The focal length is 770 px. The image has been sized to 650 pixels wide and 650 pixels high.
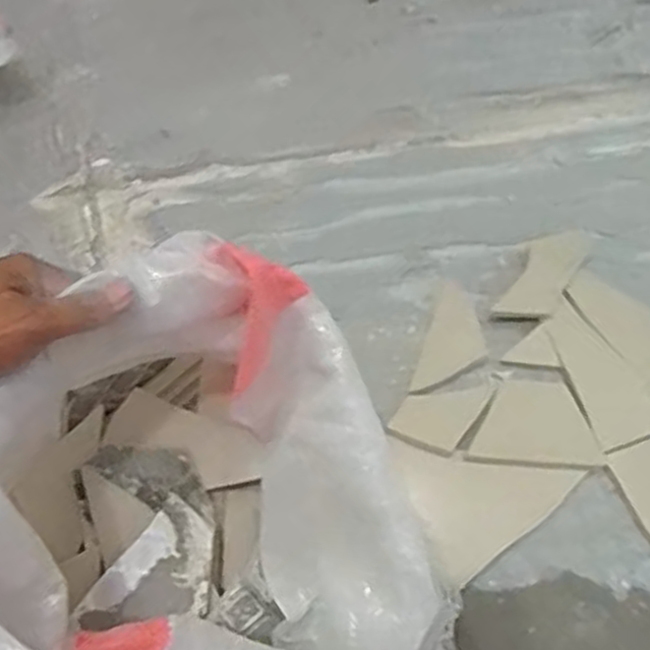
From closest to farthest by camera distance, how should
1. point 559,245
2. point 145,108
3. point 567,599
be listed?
point 567,599 < point 559,245 < point 145,108

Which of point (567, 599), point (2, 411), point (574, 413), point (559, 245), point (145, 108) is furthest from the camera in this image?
point (145, 108)

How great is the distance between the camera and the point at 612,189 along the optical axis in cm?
86.9

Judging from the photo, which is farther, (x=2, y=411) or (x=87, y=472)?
(x=87, y=472)

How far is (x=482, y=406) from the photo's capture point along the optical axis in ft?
2.411

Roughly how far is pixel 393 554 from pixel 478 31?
71.6cm

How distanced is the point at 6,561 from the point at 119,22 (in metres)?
0.773

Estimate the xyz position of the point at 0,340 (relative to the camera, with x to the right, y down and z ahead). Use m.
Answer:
(-0.163, 0.008, 0.378)

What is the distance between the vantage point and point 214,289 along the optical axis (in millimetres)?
457

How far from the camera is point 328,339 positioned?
0.472 m

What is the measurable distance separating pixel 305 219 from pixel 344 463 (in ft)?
1.394

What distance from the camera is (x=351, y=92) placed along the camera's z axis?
0.934 meters

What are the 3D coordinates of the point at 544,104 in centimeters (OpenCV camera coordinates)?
(25.4, -25.4, 93.0)

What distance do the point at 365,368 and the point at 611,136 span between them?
0.408 m

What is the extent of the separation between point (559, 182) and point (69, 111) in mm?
571

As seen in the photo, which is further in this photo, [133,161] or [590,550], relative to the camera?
[133,161]

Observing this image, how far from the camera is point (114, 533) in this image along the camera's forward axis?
1.807 ft

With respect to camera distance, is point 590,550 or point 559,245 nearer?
point 590,550

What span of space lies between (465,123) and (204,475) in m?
0.546

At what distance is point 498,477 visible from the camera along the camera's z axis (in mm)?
706

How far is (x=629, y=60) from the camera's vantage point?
95.7cm

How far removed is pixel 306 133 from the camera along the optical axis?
2.954 ft

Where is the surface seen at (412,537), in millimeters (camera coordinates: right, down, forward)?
(54, 132, 467)
